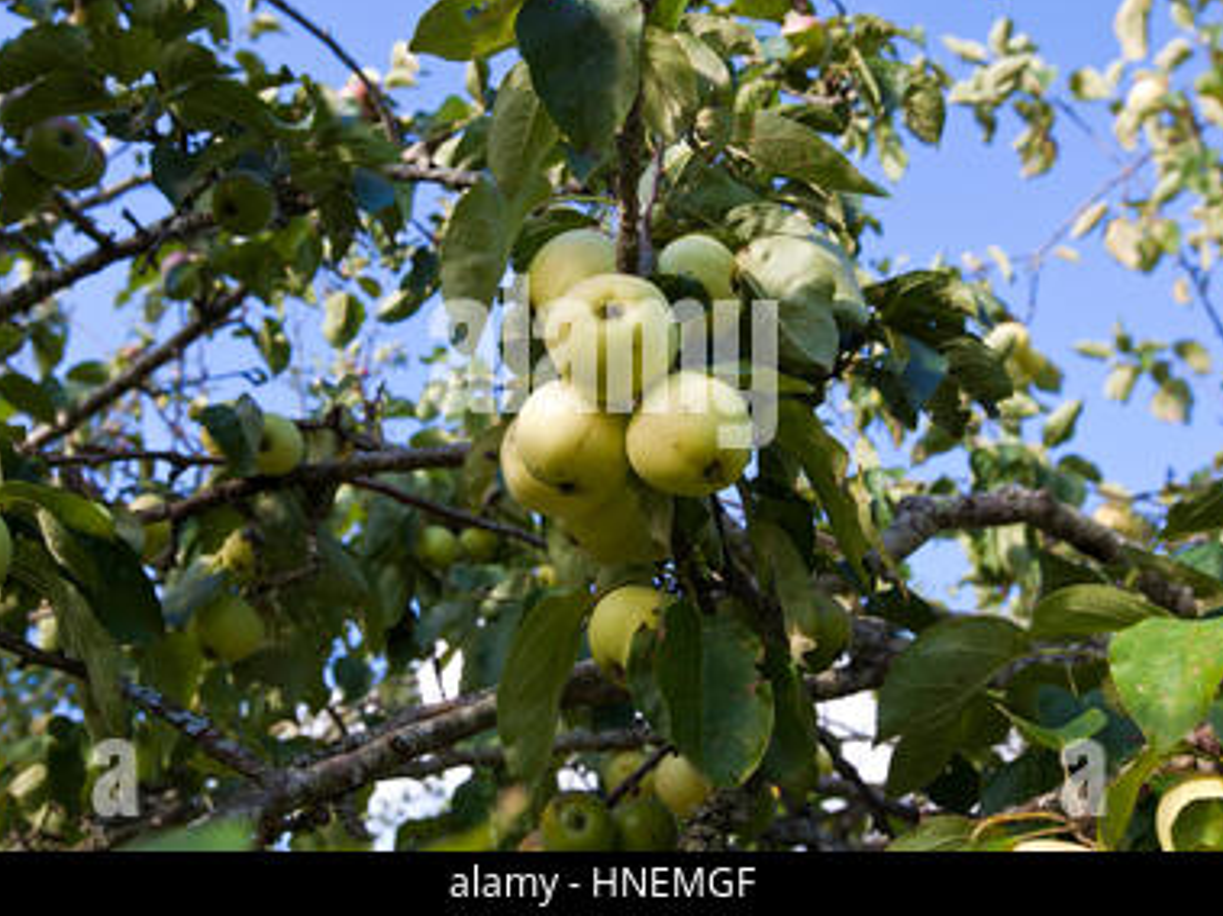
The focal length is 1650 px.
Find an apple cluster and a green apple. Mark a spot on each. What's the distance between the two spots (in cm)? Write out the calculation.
Apple cluster: at (621, 398), depth ≈ 70.6 cm
Green apple: at (611, 337), depth ≈ 69.1 cm
Difference across the image ≈ 2.6 cm
Depth difference = 70.6 − 69.1 = 1.5 cm
Distance = √(difference across the image² + depth difference²) = √(2.6² + 1.5²) = 3.0 cm
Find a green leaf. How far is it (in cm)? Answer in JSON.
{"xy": [537, 682], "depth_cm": 78.6}
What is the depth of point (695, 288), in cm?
74.1
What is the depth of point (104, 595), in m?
0.88
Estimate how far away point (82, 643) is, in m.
0.84
